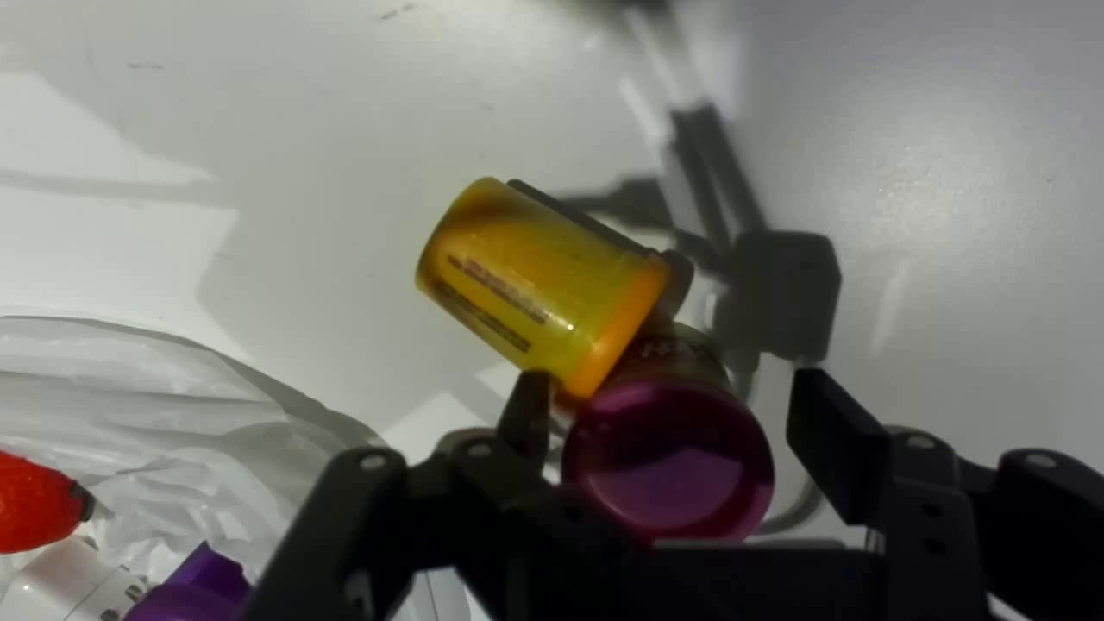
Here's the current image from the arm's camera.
Verify: width of the yellow cup > 2 cm? Yes or no? Yes
how long is the yellow cup
Report lengths in cm. ~6.0 cm
How far away does the red strawberry sit from the point where this was shot, in cm? ~23.0 cm
